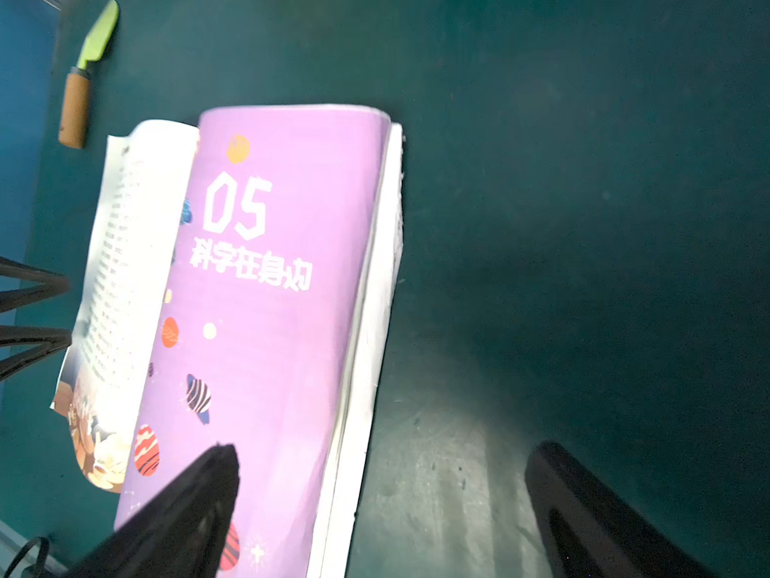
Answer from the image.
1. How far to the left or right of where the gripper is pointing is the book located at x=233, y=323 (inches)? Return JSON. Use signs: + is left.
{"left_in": 3.2}
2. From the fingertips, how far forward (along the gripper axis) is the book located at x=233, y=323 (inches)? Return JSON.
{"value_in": 3.8}
